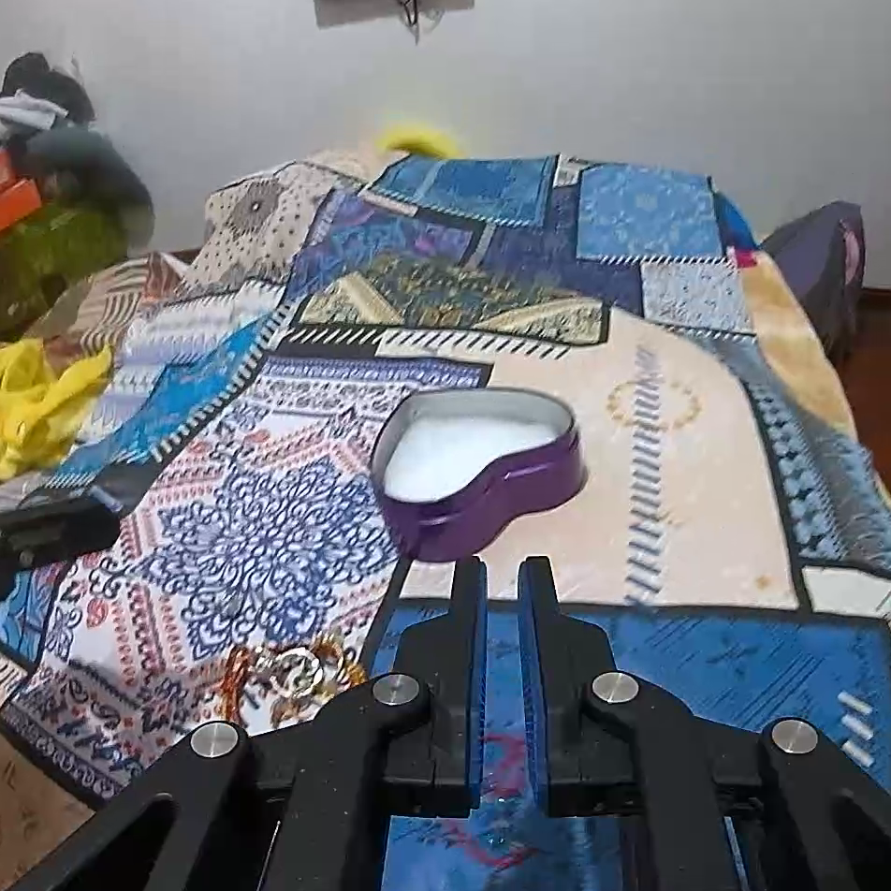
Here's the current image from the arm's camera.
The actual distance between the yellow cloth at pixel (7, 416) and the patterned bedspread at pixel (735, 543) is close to 76.9 cm.
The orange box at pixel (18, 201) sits 109.3 cm from the camera.
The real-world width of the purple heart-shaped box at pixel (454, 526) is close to 9.4 cm.
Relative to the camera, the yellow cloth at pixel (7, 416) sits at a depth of 53.4 cm.
